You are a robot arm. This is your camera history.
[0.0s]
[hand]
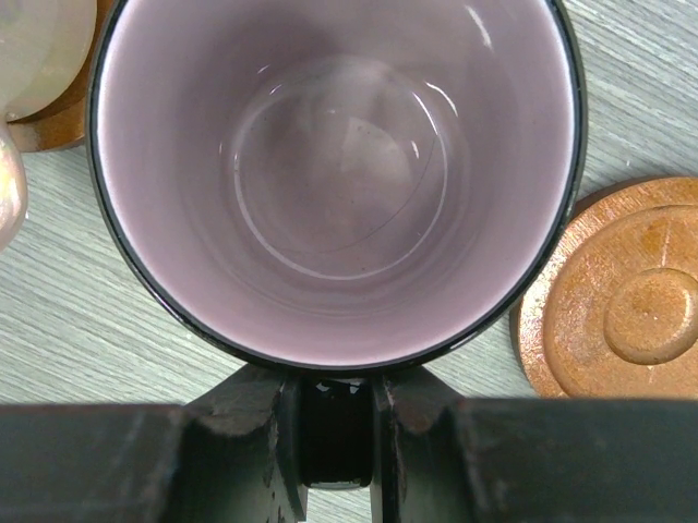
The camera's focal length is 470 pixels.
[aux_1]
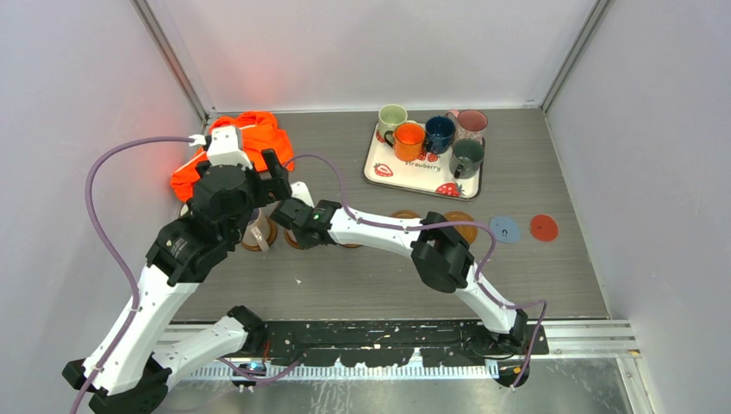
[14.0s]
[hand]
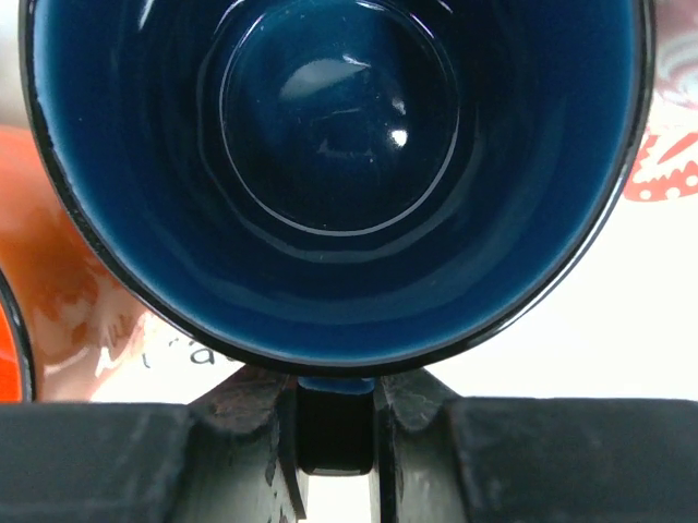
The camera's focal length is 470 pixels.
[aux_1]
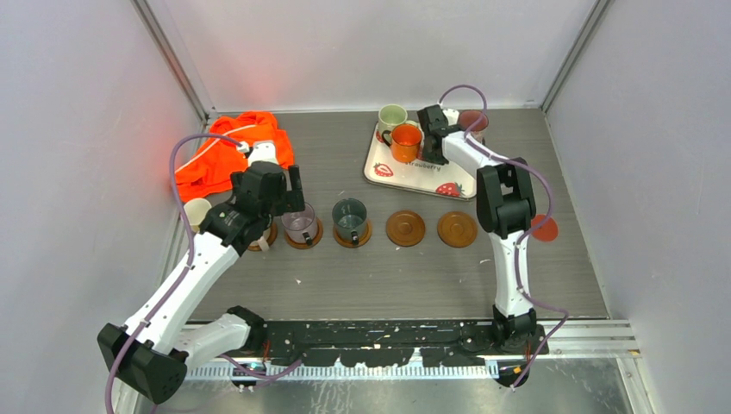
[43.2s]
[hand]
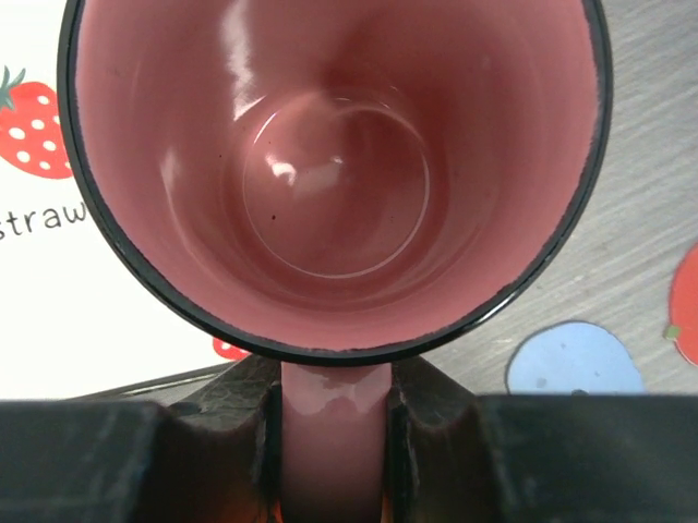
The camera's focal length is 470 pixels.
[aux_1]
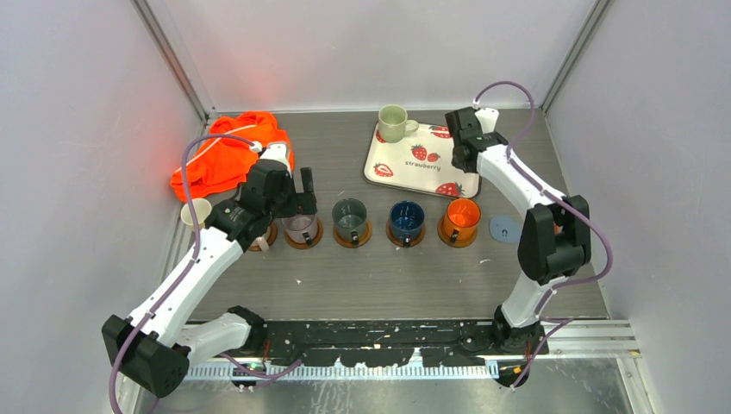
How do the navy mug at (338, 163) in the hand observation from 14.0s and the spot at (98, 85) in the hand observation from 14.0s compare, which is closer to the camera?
spot at (98, 85) in the hand observation from 14.0s
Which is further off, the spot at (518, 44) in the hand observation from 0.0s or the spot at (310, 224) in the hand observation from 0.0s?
spot at (310, 224) in the hand observation from 0.0s
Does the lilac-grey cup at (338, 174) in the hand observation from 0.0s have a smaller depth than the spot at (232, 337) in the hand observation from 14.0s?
no
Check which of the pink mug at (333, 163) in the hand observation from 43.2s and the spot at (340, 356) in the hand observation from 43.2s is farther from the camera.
pink mug at (333, 163) in the hand observation from 43.2s
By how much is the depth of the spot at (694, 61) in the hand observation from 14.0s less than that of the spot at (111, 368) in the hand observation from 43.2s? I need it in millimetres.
197
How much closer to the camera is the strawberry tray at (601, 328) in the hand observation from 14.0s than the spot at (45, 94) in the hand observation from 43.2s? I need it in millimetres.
87
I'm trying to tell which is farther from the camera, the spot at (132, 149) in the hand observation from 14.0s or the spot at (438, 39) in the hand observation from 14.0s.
spot at (438, 39) in the hand observation from 14.0s
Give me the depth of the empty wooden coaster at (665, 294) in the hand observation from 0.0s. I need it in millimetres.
184
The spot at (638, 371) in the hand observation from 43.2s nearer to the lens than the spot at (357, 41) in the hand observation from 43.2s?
no
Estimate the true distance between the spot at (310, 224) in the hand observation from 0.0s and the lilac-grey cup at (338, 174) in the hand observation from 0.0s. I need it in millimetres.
21
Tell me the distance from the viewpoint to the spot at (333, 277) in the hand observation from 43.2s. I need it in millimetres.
144
